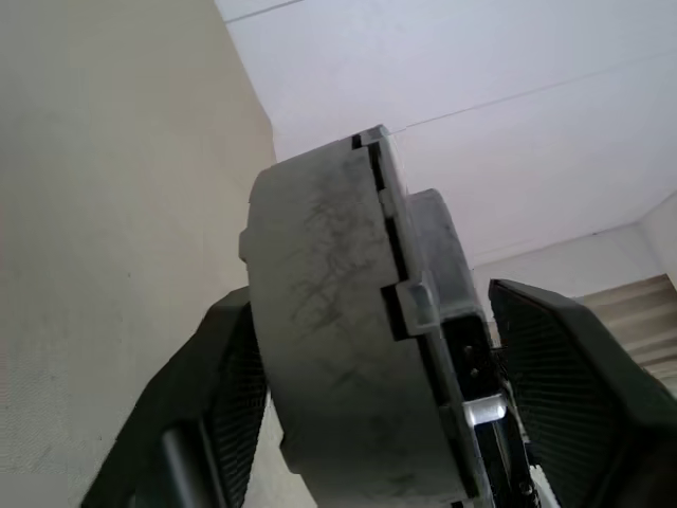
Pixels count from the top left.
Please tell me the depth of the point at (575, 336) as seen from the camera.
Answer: about 6.8 cm
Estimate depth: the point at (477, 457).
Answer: about 6.8 cm
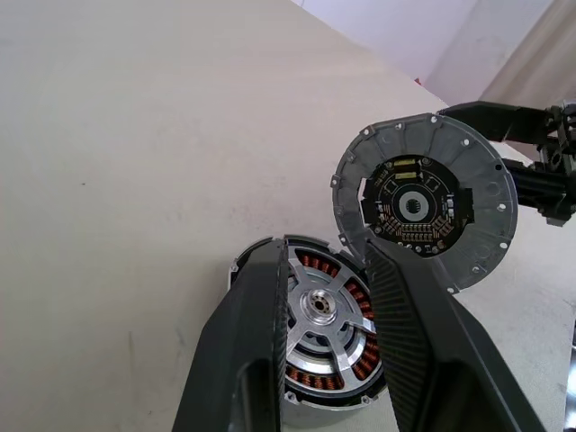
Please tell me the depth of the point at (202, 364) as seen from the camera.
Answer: about 6.1 cm
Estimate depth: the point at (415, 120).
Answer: about 15.6 cm
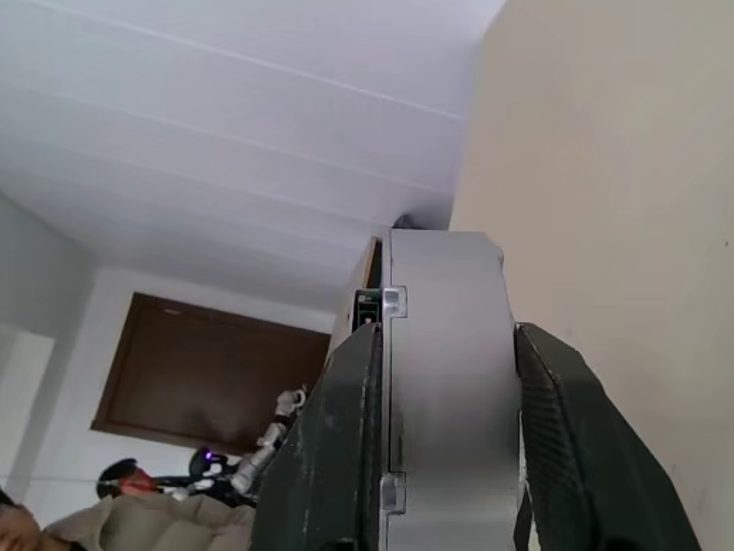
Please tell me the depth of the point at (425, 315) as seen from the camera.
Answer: about 9.5 cm
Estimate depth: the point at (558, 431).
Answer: about 7.3 cm
